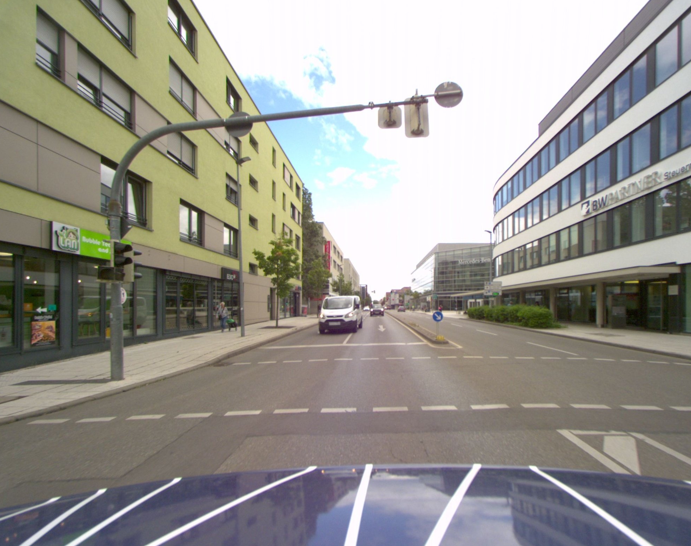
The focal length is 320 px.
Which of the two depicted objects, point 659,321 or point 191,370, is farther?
point 659,321

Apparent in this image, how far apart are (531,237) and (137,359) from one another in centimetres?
2905

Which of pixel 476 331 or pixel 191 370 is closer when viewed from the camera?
pixel 191 370

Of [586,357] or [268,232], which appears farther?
[268,232]

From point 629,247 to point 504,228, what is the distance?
18.1 metres

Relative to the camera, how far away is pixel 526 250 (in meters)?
28.5

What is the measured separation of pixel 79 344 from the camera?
10.2 m

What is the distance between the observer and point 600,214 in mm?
18932

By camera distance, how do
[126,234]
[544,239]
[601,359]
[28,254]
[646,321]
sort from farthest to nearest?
[544,239] → [646,321] → [28,254] → [601,359] → [126,234]

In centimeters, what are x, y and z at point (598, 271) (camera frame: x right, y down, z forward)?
(1539, -8, 1835)

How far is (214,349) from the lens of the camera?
38.2 feet

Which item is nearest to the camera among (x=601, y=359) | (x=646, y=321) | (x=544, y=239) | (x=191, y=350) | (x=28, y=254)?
(x=601, y=359)

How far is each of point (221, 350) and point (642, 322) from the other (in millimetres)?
23536

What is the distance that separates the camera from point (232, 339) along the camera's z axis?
48.4 feet

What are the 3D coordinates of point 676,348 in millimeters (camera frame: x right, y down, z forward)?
(11314, 2581, 9876)

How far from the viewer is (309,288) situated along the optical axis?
48600 mm

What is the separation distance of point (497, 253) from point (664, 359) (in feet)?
92.5

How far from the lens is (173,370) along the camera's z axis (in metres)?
8.59

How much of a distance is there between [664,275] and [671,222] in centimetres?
377

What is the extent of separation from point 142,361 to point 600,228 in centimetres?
2569

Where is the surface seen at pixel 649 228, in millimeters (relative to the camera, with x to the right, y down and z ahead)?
(15147, -2214, 15057)

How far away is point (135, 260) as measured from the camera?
7.66 m

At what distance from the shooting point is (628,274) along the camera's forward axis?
1419cm
